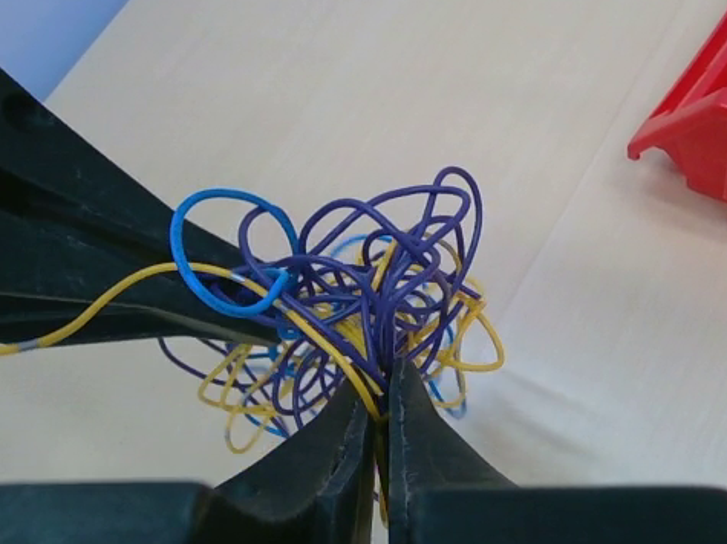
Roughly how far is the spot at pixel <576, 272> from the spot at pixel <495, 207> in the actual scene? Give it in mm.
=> That's roughly 61 mm.
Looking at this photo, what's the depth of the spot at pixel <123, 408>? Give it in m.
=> Its depth is about 0.370 m.
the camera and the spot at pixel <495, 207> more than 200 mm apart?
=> yes
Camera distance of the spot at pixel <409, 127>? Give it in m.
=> 0.379 m from the camera.
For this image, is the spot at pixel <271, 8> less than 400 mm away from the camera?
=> no
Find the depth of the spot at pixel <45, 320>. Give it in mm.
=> 150 mm, roughly.
